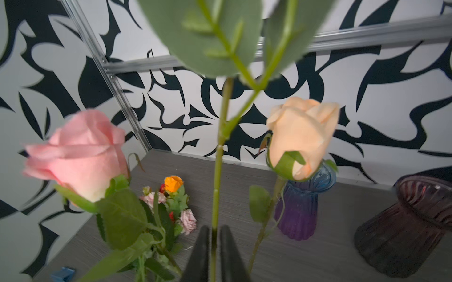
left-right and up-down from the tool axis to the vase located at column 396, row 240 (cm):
right by 35.1; down by 21.1
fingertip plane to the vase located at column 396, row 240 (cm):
12.9
